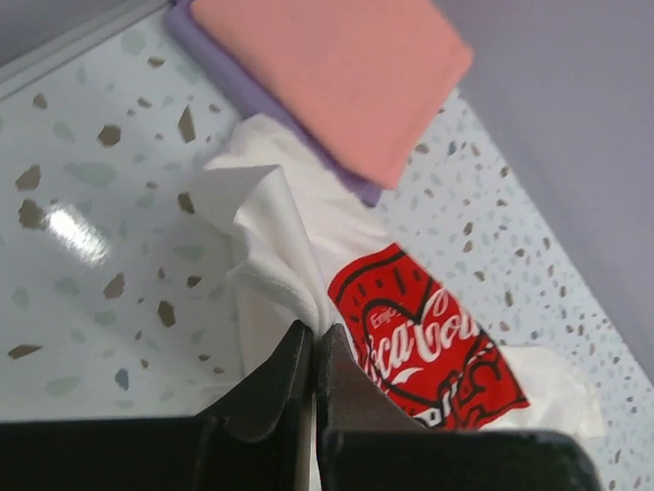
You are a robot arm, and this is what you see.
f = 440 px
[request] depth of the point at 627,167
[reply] The depth is 54.2 centimeters.
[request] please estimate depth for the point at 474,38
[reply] Somewhere near 55.1 centimeters.
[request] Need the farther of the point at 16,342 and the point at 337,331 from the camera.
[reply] The farther one is the point at 16,342.
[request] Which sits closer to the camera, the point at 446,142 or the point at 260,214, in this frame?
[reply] The point at 260,214, it seems.
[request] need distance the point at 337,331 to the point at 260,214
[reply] It comes to 6.3 centimeters.
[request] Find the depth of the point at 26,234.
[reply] About 30.7 centimeters from the camera.
